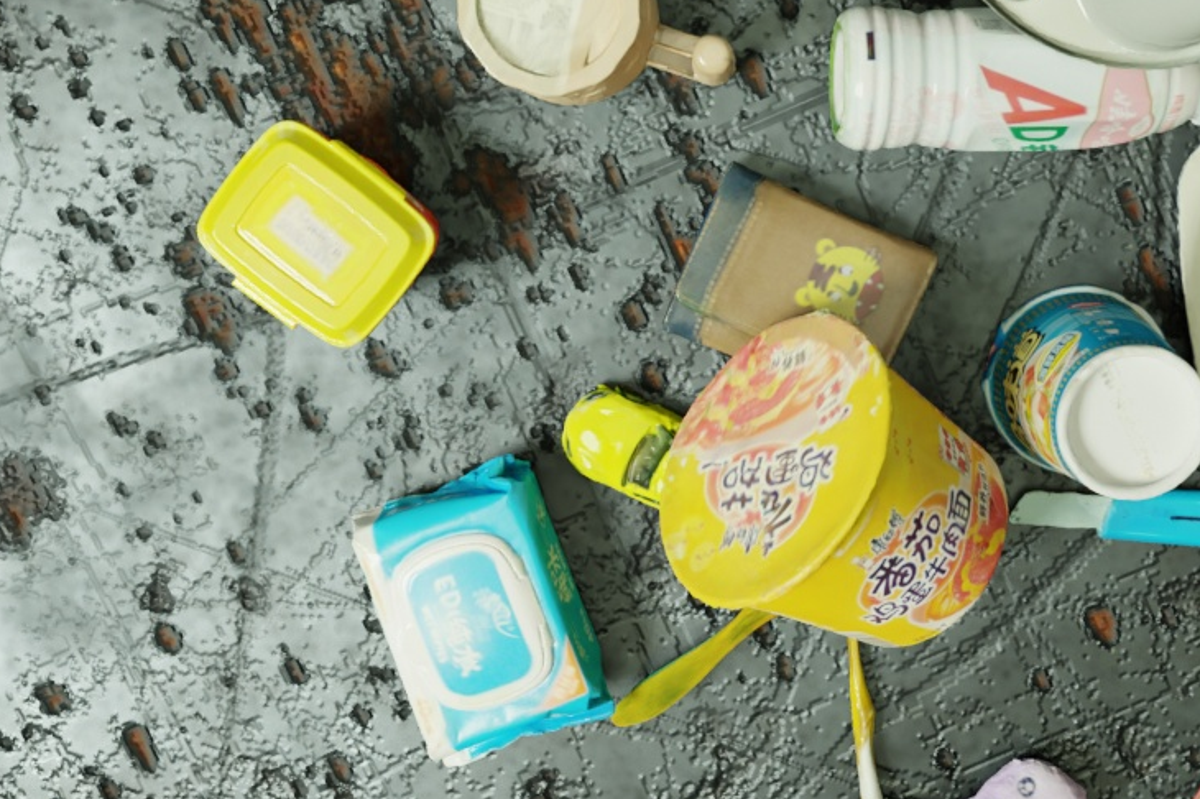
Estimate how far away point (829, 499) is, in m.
0.640
